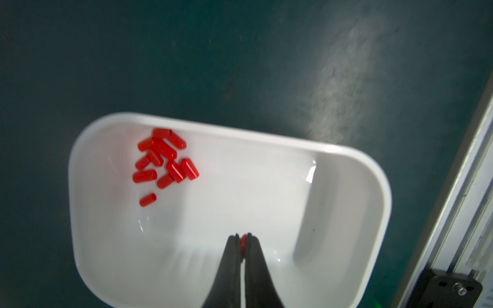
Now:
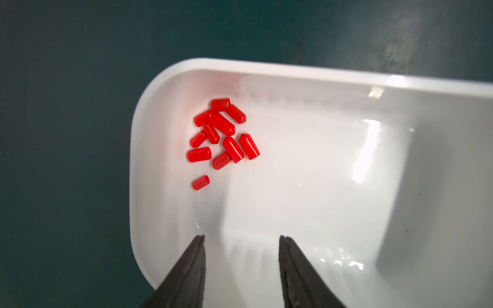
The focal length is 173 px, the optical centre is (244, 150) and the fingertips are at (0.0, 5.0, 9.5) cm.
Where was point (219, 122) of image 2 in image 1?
[162, 148]
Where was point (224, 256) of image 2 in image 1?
[171, 260]
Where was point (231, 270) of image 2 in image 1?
[177, 270]
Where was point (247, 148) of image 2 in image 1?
[188, 170]
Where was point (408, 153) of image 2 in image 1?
[313, 180]
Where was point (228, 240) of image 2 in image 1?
[176, 246]
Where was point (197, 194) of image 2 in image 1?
[144, 210]
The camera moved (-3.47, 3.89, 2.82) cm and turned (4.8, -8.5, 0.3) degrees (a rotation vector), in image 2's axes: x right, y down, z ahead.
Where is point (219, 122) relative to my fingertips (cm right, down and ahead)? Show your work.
In image 1: (162, 148)
Lens distortion: small
Without the rotation = (162, 148) rotated by (-4.8, 8.5, -0.3) degrees = (191, 163)
Shift in y = 163 − 122 = 41 px
Pixels from centre = 163 − 150 = 13 px
Depth = (focal length × move down − pixels from centre × move ahead) ÷ shift = (173 × 3.89 − 13 × 2.82) ÷ 41 = (672.97 − 36.66) ÷ 41 = 636.31 ÷ 41 = 15.5 cm
Right of the camera = (x − centre x) × depth ÷ focal length = (219 − 244) × 15.5 ÷ 173 = -2.2 cm
Down from the camera = (y − centre y) × depth ÷ focal length = (122 − 150) × 15.5 ÷ 173 = -2.5 cm
Offset = (right, down, depth) − fingertips = (-2.2, -2.5, 15.5) − (0.0, 5.0, 9.5) = (-2.2, -7.5, 6.0) cm
Is that point where the fingertips would close? no
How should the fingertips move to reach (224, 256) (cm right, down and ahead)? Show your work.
In image 1: (171, 260)
Lens distortion: small
Without the rotation = (171, 260) rotated by (-4.8, 8.5, -0.3) degrees = (197, 275)
Shift in x = 197 − 224 = -27 px
Pixels from centre = 197 − 244 = -47 px
Depth = (focal length × move right − pixels from centre × move ahead) ÷ shift = (173 × (-3.47) − (-47) × 2.82) ÷ (-27) = (-600.31 − (-132.54)) ÷ (-27) = -467.77 ÷ (-27) = 17.3 cm
Right of the camera ≈ -2.0 cm
Down from the camera ≈ 9.9 cm
Offset = (right, down, depth) − fingertips = (-2.0, 9.9, 17.3) − (0.0, 5.0, 9.5) = (-2.0, 4.9, 7.8) cm
Is that point where the fingertips would close? no
